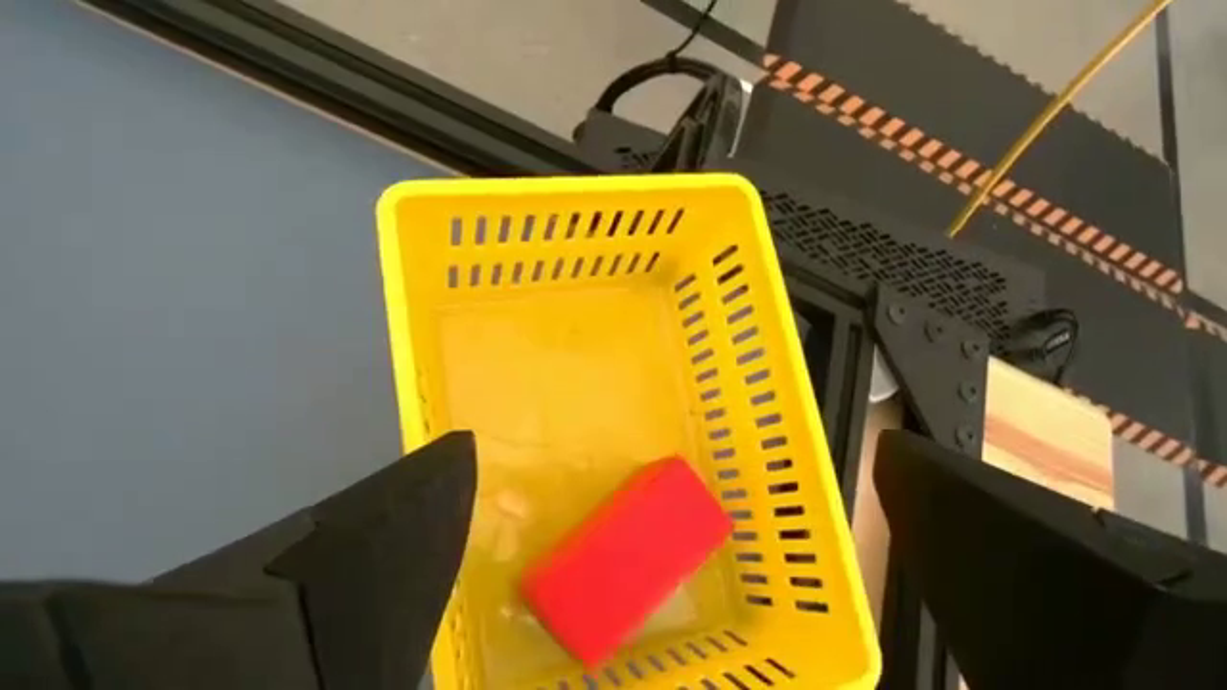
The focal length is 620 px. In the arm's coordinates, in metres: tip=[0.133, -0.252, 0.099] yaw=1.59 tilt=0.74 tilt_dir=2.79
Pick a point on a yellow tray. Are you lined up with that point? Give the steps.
Yellow tray: pixel (612, 426)
Going straight down, the gripper lands at: (544, 498)
Error right in the picture ~ 0.023 m
Error up in the picture ~ 0.026 m
Picture right, in the arm's axes = (cos(yaw), sin(yaw)) = (cos(1.59), sin(1.59)) = (-0.019, 1.000)
Picture up, in the arm's axes = (-sin(yaw), cos(yaw)) = (-1.000, -0.019)
Move = error right * picture right + error up * picture up = 0.023 * (-0.019, 1.000) + 0.026 * (-1.000, -0.019) = (-0.026, 0.023) m
New position = tip + move = (0.133, -0.252) + (-0.026, 0.023) = (0.107, -0.229) m
Length of the move = sqrt((-0.026)**2 + 0.023**2) = 0.035 m
Lined up (within 0.02 m)? 0.035 >= 0.02, so no
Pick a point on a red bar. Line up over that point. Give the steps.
Red bar: pixel (627, 558)
Going straight down, the gripper lands at: (544, 498)
Error right in the picture ~ 0.021 m
Error up in the picture ~ -0.018 m
Picture right, in the arm's axes = (cos(yaw), sin(yaw)) = (cos(1.59), sin(1.59)) = (-0.019, 1.000)
Picture up, in the arm's axes = (-sin(yaw), cos(yaw)) = (-1.000, -0.019)
Move = error right * picture right + error up * picture up = 0.021 * (-0.019, 1.000) + (-0.018) * (-1.000, -0.019) = (0.018, 0.021) m
New position = tip + move = (0.133, -0.252) + (0.018, 0.021) = (0.151, -0.231) m
Length of the move = sqrt(0.018**2 + 0.021**2) = 0.028 m
Lined up already (within 0.02 m)? 0.028 >= 0.02, so no
